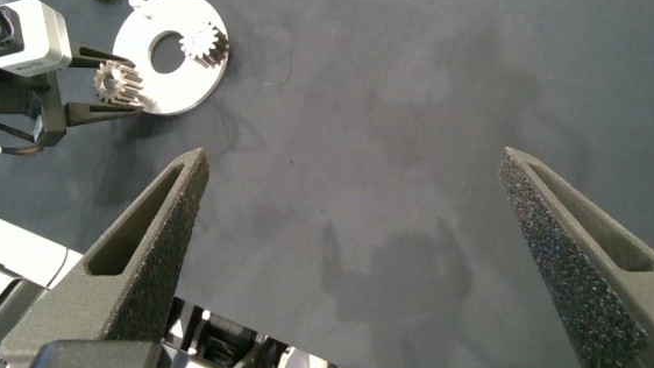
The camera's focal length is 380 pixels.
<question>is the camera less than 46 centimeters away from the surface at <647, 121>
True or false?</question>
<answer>true</answer>
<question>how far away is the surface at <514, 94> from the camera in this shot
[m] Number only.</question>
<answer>0.344</answer>
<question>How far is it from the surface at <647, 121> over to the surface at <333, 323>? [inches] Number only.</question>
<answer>12.8</answer>
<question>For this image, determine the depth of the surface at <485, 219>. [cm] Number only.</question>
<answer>33.9</answer>
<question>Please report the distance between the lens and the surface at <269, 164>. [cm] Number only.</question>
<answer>38.0</answer>
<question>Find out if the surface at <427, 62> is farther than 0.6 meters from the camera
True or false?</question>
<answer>false</answer>
